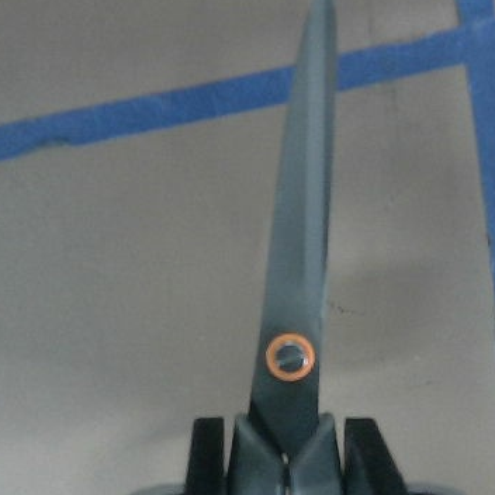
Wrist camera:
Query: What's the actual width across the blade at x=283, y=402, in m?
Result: 0.012 m, roughly.
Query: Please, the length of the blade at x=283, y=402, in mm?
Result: It comes to about 101 mm.
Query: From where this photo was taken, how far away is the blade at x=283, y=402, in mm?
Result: 146 mm, roughly.
